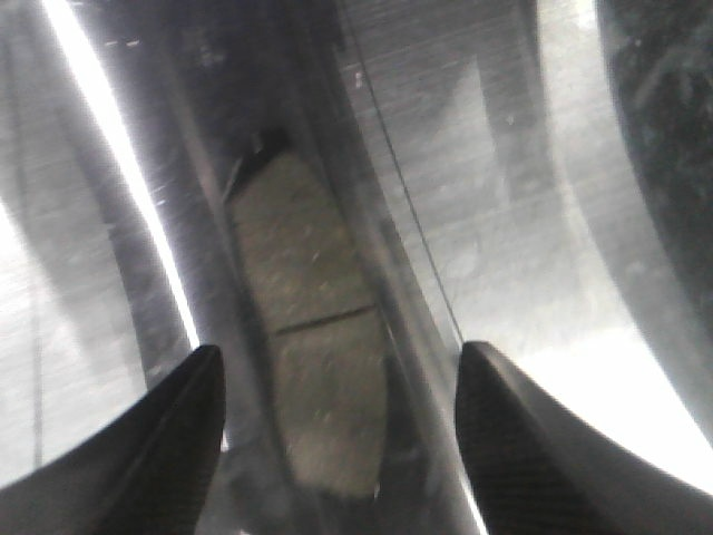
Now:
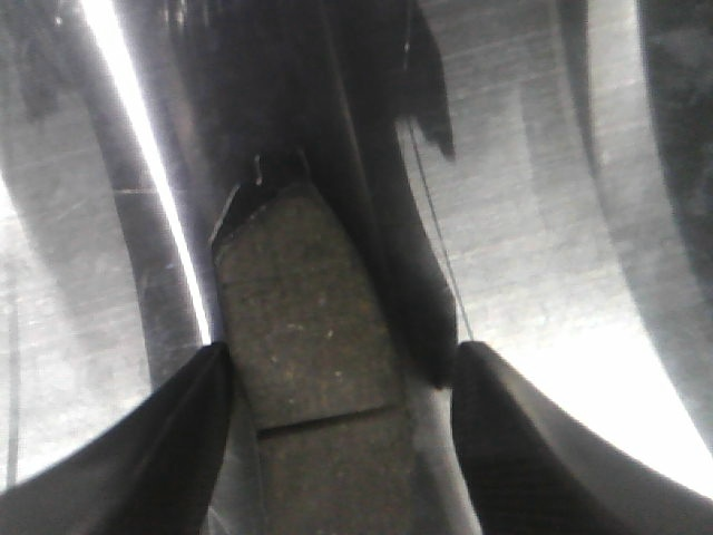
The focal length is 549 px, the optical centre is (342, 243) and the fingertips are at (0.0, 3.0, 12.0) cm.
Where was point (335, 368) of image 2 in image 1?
[321, 282]
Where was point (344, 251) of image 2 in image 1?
[321, 193]
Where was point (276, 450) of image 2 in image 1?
[281, 348]
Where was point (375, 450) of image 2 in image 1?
[355, 344]
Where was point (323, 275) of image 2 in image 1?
[307, 212]
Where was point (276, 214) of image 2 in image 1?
[271, 171]
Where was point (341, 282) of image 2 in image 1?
[320, 216]
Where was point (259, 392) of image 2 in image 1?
[265, 304]
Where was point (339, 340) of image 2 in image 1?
[322, 260]
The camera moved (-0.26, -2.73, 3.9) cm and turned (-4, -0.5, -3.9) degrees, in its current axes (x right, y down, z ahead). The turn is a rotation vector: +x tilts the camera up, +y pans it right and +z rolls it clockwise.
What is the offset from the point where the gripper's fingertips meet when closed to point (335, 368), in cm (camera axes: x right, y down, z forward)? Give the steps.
Match in image 1: (321, 282)
Lens distortion: small
With the camera's turn undone = (321, 282) rotated by (4, 0.5, 3.9) degrees = (325, 242)
Disparity in y = 242 - 368 = -126 px
Pixels from centre = 242 - 243 = -1 px
Depth = (focal length * move down - pixels from centre * move ahead) / disparity = (549 * (-2.73) - (-1) * 3.9) / (-126) = (-1498.77 - (-3.9)) / (-126) = -1494.87 / (-126) = 11.9 cm
Right of the camera = (x - centre x) * depth / focal length = (335 - 342) * 11.9 / 549 = -0.2 cm
Down from the camera = (y - centre y) * depth / focal length = (368 - 243) * 11.9 / 549 = 2.7 cm
Offset = (right, down, depth) - fingertips = (-0.2, 2.7, 11.9) - (0.0, 3.0, 12.0) = (-0.2, -0.3, -0.1) cm
If I closed now, would that point be between the fingertips? yes
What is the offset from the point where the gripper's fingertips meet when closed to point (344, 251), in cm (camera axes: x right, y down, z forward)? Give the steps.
Match in image 1: (321, 193)
Lens distortion: small
With the camera's turn undone = (321, 193) rotated by (4, 0.5, 3.9) degrees = (330, 153)
Disparity in y = 153 - 251 = -98 px
Pixels from centre = 153 - 243 = -90 px
Depth = (focal length * move down - pixels from centre * move ahead) / disparity = (549 * (-2.73) - (-90) * 3.9) / (-98) = (-1498.77 - (-351)) / (-98) = -1147.77 / (-98) = 11.7 cm
Right of the camera = (x - centre x) * depth / focal length = (344 - 342) * 11.7 / 549 = 0.0 cm
Down from the camera = (y - centre y) * depth / focal length = (251 - 243) * 11.7 / 549 = 0.2 cm
Offset = (right, down, depth) - fingertips = (0.0, 0.2, 11.7) - (0.0, 3.0, 12.0) = (0.0, -2.8, -0.3) cm
If I closed now, would that point be between the fingertips? no
